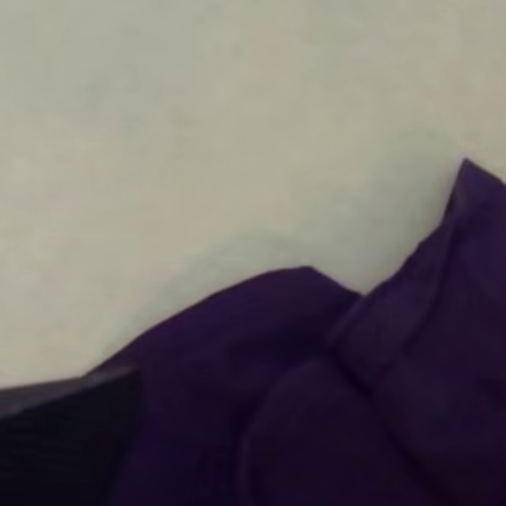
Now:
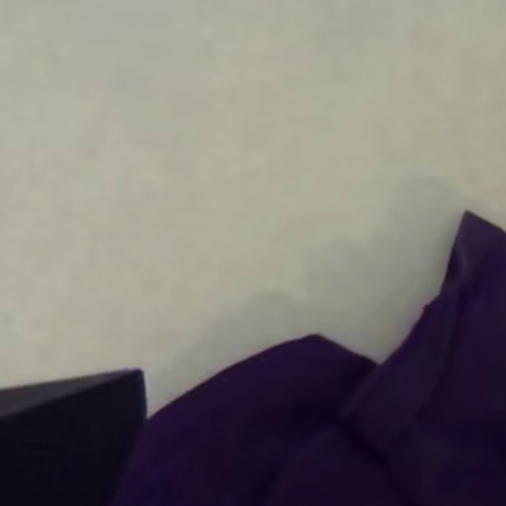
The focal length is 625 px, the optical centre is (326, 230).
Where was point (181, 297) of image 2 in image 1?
[177, 240]
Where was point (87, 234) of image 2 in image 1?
[84, 177]
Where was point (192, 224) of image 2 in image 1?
[190, 170]
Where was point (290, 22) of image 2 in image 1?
out of view
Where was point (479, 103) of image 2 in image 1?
[477, 67]
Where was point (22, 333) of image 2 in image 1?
[12, 275]
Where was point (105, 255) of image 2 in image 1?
[101, 198]
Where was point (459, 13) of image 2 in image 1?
out of view
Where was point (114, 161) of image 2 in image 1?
[114, 109]
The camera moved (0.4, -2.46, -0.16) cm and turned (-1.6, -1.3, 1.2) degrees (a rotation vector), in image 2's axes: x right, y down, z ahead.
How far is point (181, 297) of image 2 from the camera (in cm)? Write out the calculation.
In image 1: (177, 240)
Lens distortion: small
Corrected for the turn = (177, 240) rotated by (1.6, 1.3, -1.2) degrees = (192, 225)
Shift in y = 225 - 297 = -72 px
Pixels from centre = 225 - 230 = -5 px
Depth = (focal length * move down - pixels from centre * move ahead) / shift = (625 * (-2.46) - (-5) * (-0.16)) / (-72) = (-1537.5 - 0.8) / (-72) = -1538.3 / (-72) = 21.4 cm
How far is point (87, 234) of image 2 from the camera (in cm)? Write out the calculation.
In image 1: (84, 177)
Lens distortion: too large to triangulate
Depth by eye: about 21.7 cm
